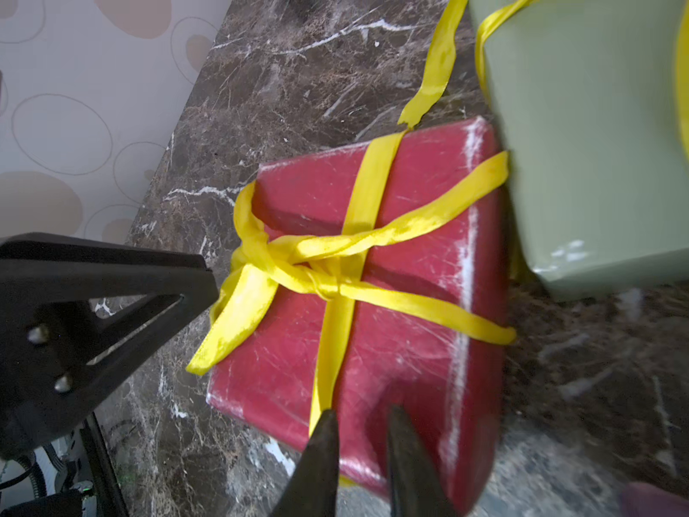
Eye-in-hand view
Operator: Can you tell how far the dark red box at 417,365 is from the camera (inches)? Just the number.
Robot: 3.9
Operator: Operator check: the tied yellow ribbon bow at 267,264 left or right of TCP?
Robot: left
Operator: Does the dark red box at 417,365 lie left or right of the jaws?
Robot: right
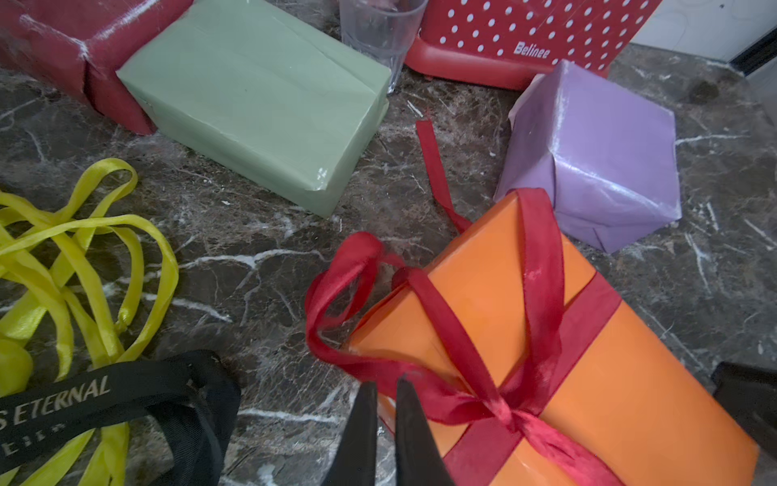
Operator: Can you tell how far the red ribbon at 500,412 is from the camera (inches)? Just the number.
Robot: 4.5
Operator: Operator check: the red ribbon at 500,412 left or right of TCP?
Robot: right
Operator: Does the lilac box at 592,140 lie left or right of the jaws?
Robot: right
